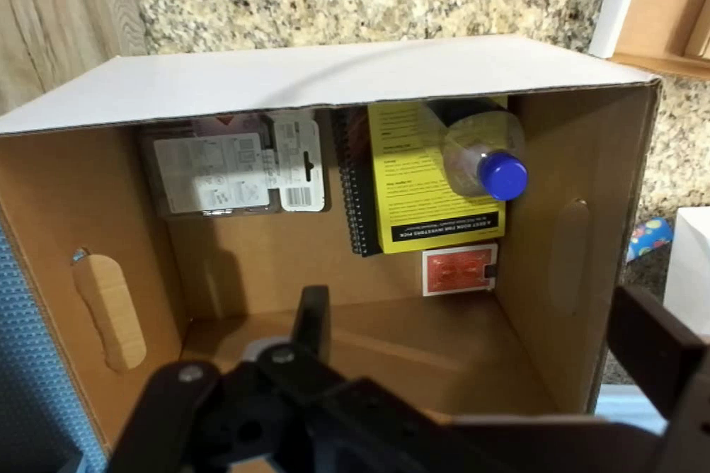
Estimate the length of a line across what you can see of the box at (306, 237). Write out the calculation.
Physical span ≈ 38.4 cm
Edges: (18, 260), (632, 212)
Span in the image = √((632 − 18)² + (260 − 212)²) = 616 px
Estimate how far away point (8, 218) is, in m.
0.295
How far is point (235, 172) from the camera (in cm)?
52.6
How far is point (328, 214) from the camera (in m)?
0.583
